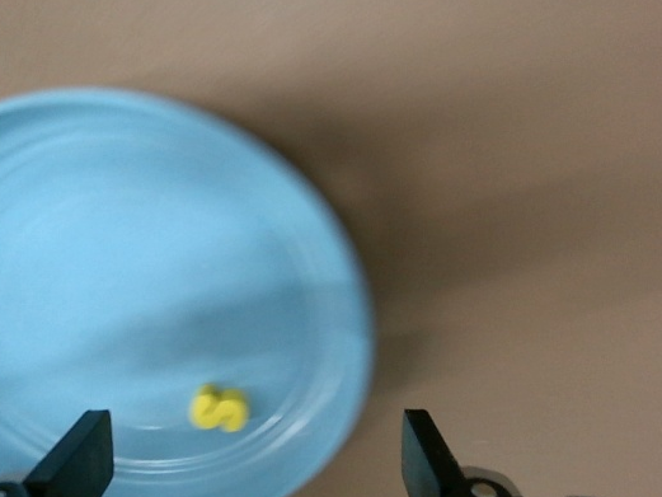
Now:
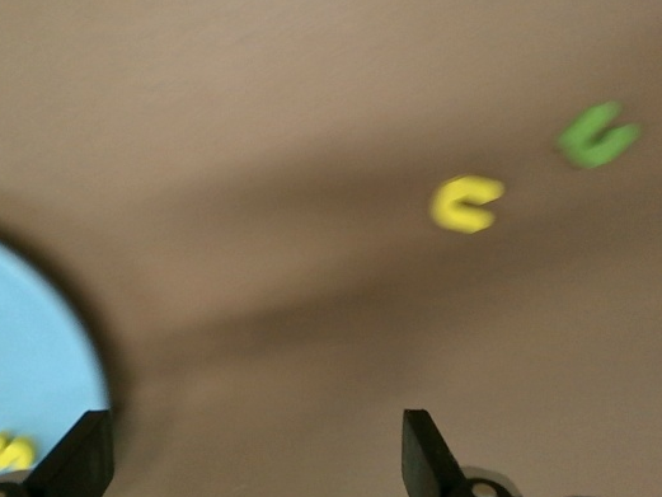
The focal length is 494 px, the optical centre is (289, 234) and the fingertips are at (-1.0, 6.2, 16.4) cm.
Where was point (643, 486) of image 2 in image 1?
out of view
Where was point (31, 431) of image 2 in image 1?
[240, 384]
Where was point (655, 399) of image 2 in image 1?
out of view
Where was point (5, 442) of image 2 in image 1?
[215, 397]
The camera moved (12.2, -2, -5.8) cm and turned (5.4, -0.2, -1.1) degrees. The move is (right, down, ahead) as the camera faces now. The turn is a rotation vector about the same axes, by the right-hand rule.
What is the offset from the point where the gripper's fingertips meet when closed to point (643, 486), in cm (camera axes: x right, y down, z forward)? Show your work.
Match in image 1: out of view, so can't triangulate
Depth by eye ≈ 27.4 cm
Right of the camera ≈ 19.8 cm
Down from the camera ≈ 14.1 cm
Offset = (right, down, depth) - fingertips = (19.8, 14.1, 27.4) - (-1.0, 6.2, 16.4) = (20.8, 7.9, 11.0) cm
Would closing now pinch that exact spot? no
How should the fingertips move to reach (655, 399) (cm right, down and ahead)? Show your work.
Match in image 1: out of view, so can't triangulate
Depth by eye ≈ 26.1 cm
Right of the camera ≈ 19.5 cm
Down from the camera ≈ 8.8 cm
Offset = (right, down, depth) - fingertips = (19.5, 8.8, 26.1) - (-1.0, 6.2, 16.4) = (20.5, 2.6, 9.7) cm
Would closing now pinch that exact spot? no
